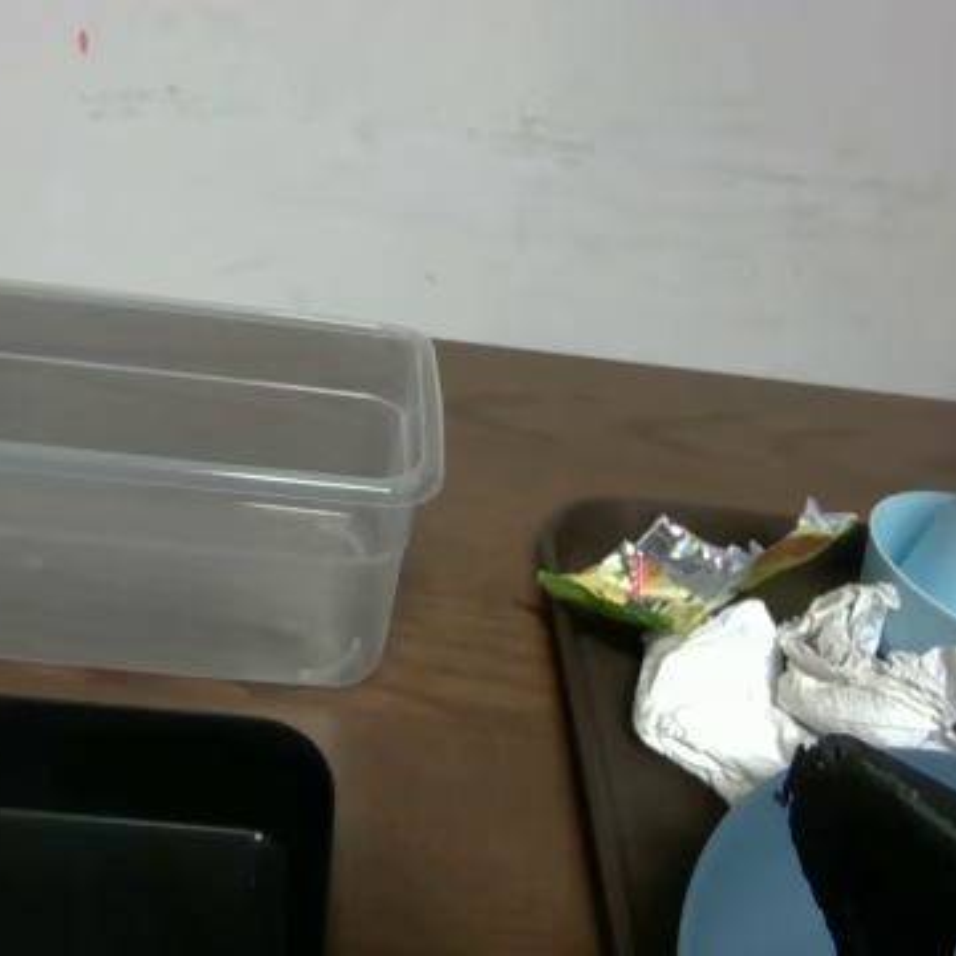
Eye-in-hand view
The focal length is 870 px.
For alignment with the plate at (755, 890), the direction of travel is right.
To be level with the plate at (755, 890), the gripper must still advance 9.4 centimeters.
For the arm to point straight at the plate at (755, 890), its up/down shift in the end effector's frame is 13.7 centimeters down.
